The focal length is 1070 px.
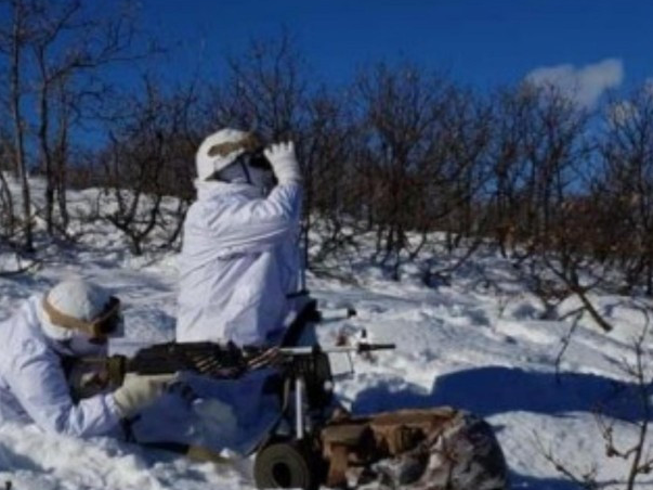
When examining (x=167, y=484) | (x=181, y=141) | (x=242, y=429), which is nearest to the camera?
(x=167, y=484)

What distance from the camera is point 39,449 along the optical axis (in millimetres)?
4750

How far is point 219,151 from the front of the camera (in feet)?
19.2

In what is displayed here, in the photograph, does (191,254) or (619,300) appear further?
(619,300)

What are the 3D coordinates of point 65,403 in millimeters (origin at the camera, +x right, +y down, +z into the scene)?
(-1245, 759, 5021)

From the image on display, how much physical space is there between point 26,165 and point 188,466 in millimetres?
7446

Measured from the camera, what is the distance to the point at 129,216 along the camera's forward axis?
11753 millimetres

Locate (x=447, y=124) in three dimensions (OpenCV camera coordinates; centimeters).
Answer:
(148, -149, 1365)

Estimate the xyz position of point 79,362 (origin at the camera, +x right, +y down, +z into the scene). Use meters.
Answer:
(-1.28, 0.61, 5.47)

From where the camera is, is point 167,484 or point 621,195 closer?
point 167,484

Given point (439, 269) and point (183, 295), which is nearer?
point (183, 295)

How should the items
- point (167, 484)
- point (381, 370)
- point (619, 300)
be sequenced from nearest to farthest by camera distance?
point (167, 484) < point (381, 370) < point (619, 300)

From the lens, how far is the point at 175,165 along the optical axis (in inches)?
481

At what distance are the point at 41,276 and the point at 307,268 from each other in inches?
122

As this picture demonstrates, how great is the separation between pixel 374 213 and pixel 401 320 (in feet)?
15.8

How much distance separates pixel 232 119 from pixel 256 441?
701cm

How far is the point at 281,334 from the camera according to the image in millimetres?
5770

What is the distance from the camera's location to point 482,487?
4.71 metres

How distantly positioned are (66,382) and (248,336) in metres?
0.99

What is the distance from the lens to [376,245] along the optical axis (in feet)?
41.6

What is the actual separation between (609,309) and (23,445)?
6336mm

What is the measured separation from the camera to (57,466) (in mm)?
4617

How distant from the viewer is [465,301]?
10355 millimetres
